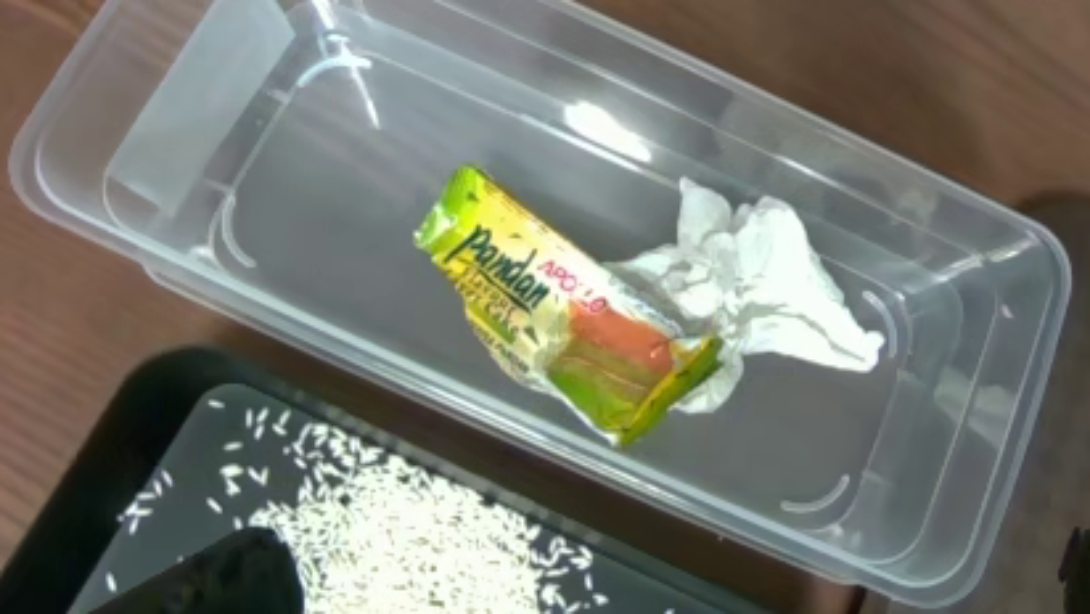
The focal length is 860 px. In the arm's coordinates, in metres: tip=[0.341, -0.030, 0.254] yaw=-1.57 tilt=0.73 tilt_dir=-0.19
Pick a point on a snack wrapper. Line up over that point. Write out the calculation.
Snack wrapper: pixel (578, 340)
Where the gripper would land: (564, 512)
Gap right in the picture ≈ 0.002 m
Gap up in the picture ≈ 0.065 m
Picture right, in the arm's axes = (cos(yaw), sin(yaw)) = (cos(-1.57), sin(-1.57)) = (0.001, -1.000)
Picture up, in the arm's axes = (-sin(yaw), cos(yaw)) = (1.000, 0.001)
Move = gap right × picture right + gap up × picture up = 0.002 × (0.001, -1.000) + 0.065 × (1.000, 0.001) = (0.065, -0.002) m
Target = tip + move = (0.341, -0.030) + (0.065, -0.002) = (0.406, -0.032) m
Length of the move = √(0.065² + (-0.002)²) = 0.065 m
Lined up before moving (within 0.02 m)? 0.065 ≥ 0.02, so no
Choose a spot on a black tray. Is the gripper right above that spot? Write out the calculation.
Black tray: pixel (78, 546)
Where the gripper would land: (564, 512)
Gap right in the picture ≈ -0.175 m
Gap up in the picture ≈ -0.013 m
Picture right, in the arm's axes = (cos(yaw), sin(yaw)) = (cos(-1.57), sin(-1.57)) = (0.001, -1.000)
Picture up, in the arm's axes = (-sin(yaw), cos(yaw)) = (1.000, 0.001)
Move = gap right × picture right + gap up × picture up = -0.175 × (0.001, -1.000) + (-0.013) × (1.000, 0.001) = (-0.013, 0.175) m
Target = tip + move = (0.341, -0.030) + (-0.013, 0.175) = (0.328, 0.145) m
Length of the move = √((-0.013)² + 0.175²) = 0.175 m
Lined up (within 0.02 m)? 0.175 ≥ 0.02, so no
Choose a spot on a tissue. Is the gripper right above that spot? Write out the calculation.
Tissue: pixel (736, 279)
Where the gripper would land: (564, 512)
Gap right in the picture ≈ 0.063 m
Gap up in the picture ≈ 0.090 m
Picture right, in the arm's axes = (cos(yaw), sin(yaw)) = (cos(-1.57), sin(-1.57)) = (0.001, -1.000)
Picture up, in the arm's axes = (-sin(yaw), cos(yaw)) = (1.000, 0.001)
Move = gap right × picture right + gap up × picture up = 0.063 × (0.001, -1.000) + 0.090 × (1.000, 0.001) = (0.090, -0.063) m
Target = tip + move = (0.341, -0.030) + (0.090, -0.063) = (0.431, -0.093) m
Length of the move = √(0.090² + (-0.063)²) = 0.110 m
Lined up (within 0.02 m)? 0.110 ≥ 0.02, so no
